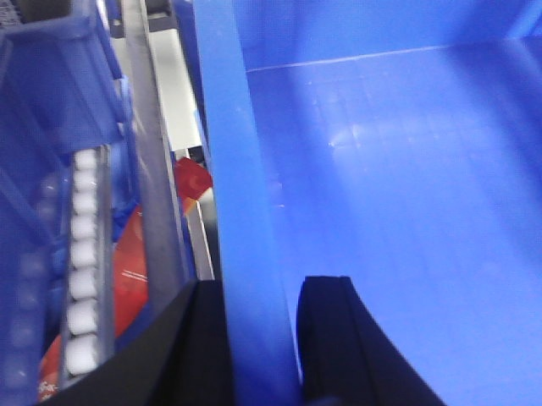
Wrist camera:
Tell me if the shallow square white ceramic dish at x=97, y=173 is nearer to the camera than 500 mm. The camera can't see the shallow square white ceramic dish from here.
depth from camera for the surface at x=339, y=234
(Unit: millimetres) 282 mm.
